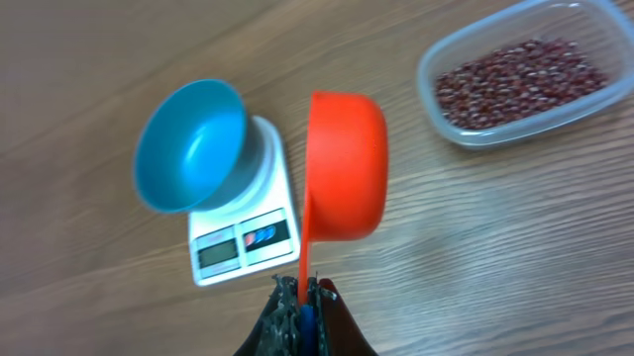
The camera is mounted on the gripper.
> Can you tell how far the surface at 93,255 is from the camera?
54 centimeters.
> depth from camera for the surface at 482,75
32 centimeters.
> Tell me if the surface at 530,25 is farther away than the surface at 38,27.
Nope.
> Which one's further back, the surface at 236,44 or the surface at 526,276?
The surface at 236,44.
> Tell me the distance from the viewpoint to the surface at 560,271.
28 centimeters.
